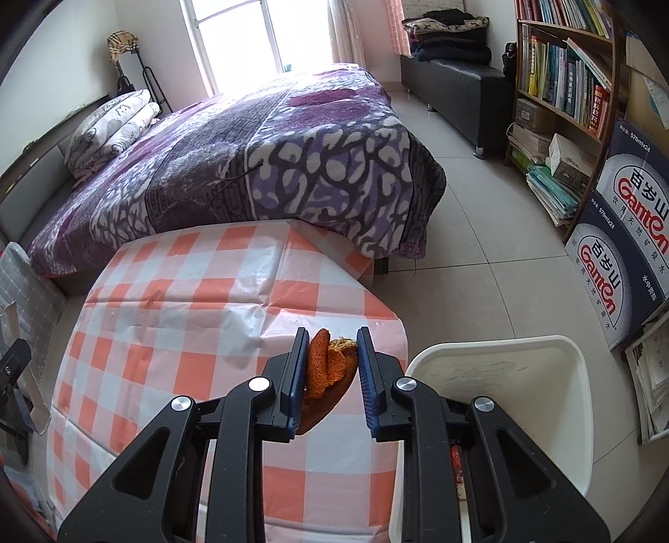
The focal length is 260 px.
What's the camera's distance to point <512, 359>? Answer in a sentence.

Point <512, 359> is at a depth of 23.1 centimetres.

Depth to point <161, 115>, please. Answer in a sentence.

By my estimate, point <161, 115> is 183.3 centimetres from the camera.

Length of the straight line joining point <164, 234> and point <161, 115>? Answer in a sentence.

Between point <164, 234> and point <161, 115>, the distance is 253.0 centimetres.

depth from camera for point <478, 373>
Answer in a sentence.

Looking through the camera, point <478, 373> is about 26.8 centimetres away.

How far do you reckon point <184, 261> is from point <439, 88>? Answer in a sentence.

The distance separating point <184, 261> and point <439, 88> is roughly 143.4 centimetres.

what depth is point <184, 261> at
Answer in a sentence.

The distance from the camera to point <184, 261> is 36.3 centimetres.

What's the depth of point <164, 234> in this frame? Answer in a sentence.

In camera coordinates, point <164, 234> has a depth of 43.8 centimetres.

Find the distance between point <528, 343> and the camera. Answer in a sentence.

From the lens, point <528, 343> is about 20.8 centimetres away.

